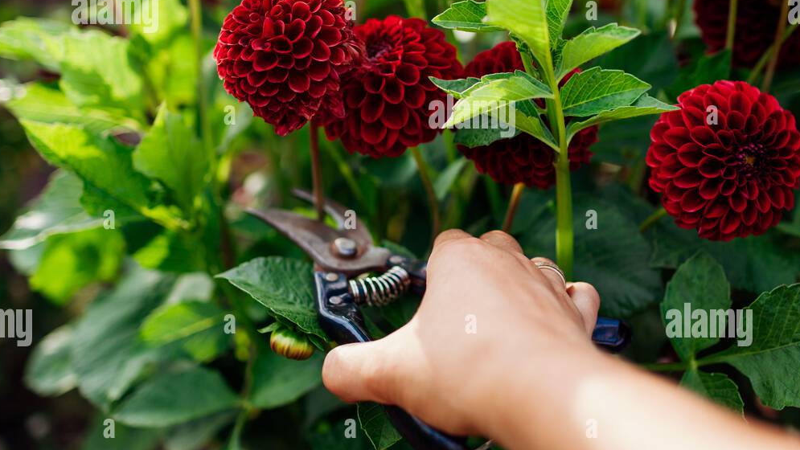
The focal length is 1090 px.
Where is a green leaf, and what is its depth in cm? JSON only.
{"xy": [798, 343], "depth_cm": 61.2}
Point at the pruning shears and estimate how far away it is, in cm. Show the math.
Position in the image: (379, 286)
Opposite edges: (248, 210), (486, 446)
Apparent size = √((486 - 248)² + (446 - 210)²) = 335 px
True size ≈ 18.8 cm
Depth = focal length × true size / apparent size = 1090 × 18.8 / 335 = 61.2 cm
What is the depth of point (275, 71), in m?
0.568
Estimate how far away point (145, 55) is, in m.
0.768
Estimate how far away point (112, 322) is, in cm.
81.5
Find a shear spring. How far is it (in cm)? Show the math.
Position in the image: (380, 287)
Opposite edges: (352, 295), (409, 279)
Apparent size = √((409 - 352)² + (295 - 279)²) = 59 px
True size ≈ 3.3 cm
Depth = focal length × true size / apparent size = 1090 × 3.3 / 59 = 61.0 cm
